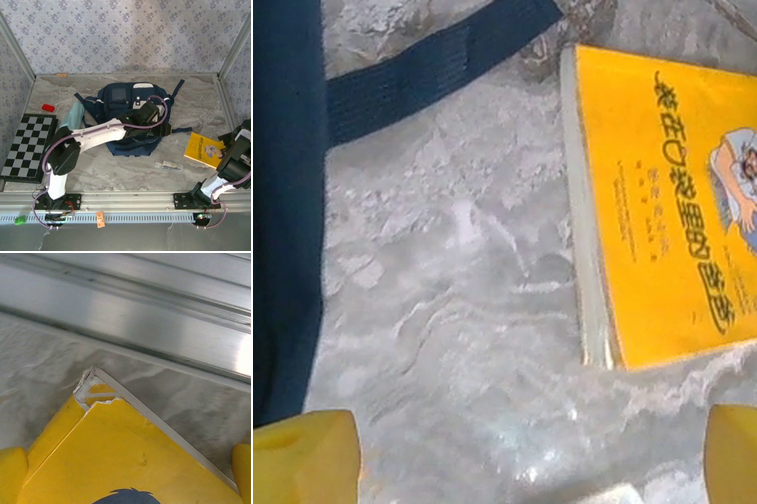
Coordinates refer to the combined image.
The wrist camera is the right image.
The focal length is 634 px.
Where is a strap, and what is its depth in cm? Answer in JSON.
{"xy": [432, 75], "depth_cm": 24.9}
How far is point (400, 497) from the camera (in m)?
0.22
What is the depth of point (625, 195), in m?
0.29
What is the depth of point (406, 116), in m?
0.24
